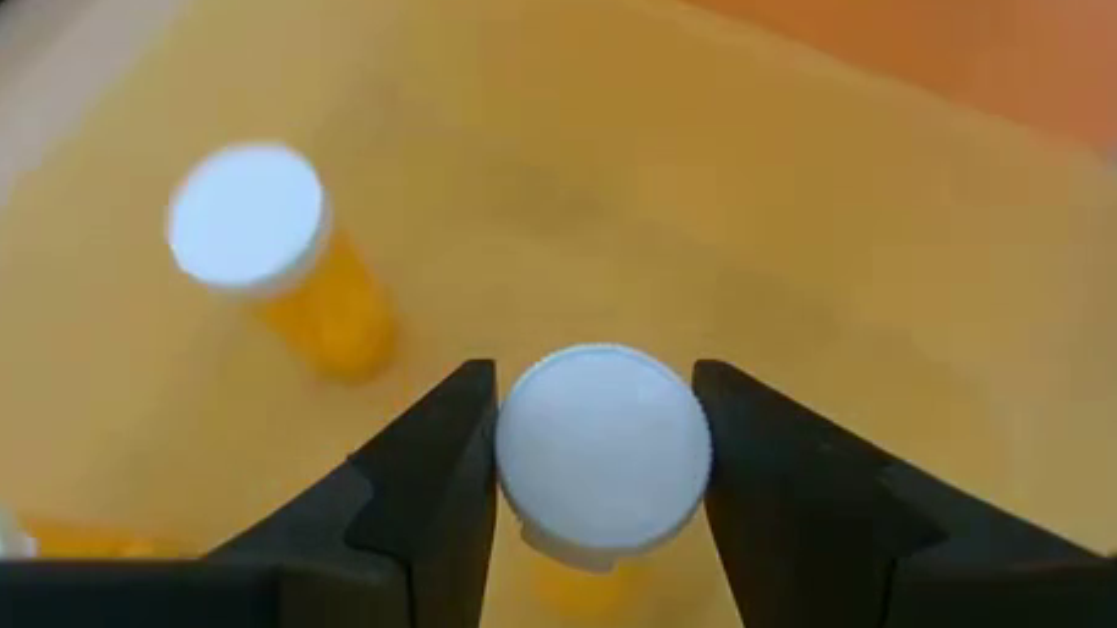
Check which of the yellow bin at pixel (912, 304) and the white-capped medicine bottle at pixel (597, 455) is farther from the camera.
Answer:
Looks like the yellow bin.
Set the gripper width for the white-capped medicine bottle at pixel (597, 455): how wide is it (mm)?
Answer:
About 24 mm across.
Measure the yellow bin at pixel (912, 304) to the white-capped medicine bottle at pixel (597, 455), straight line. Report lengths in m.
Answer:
roughly 0.117 m
